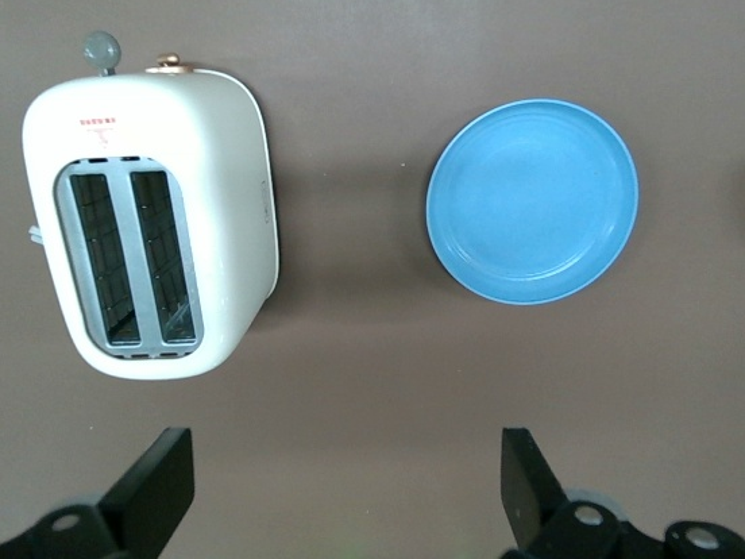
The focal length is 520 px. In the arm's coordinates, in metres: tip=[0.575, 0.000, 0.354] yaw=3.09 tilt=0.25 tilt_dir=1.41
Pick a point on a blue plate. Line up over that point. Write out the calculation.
Blue plate: pixel (532, 200)
Going straight down, the gripper lands at: (381, 180)
Error right in the image ≈ 0.147 m
Error up in the image ≈ -0.021 m
Image right, in the arm's axes = (cos(yaw), sin(yaw)) = (cos(3.09), sin(3.09)) = (-0.999, 0.052)
Image up, in the arm's axes = (-sin(yaw), cos(yaw)) = (-0.052, -0.999)
Move = error right · image right + error up · image up = 0.147 · (-0.999, 0.052) + (-0.021) · (-0.052, -0.999) = (-0.146, 0.029) m
Goal = tip + move = (0.575, 0.000) + (-0.146, 0.029) = (0.429, 0.029) m
Distance to move = √((-0.146)² + 0.029²) = 0.149 m
Lined up before the move (within 0.02 m)? 0.149 ≥ 0.02, so no
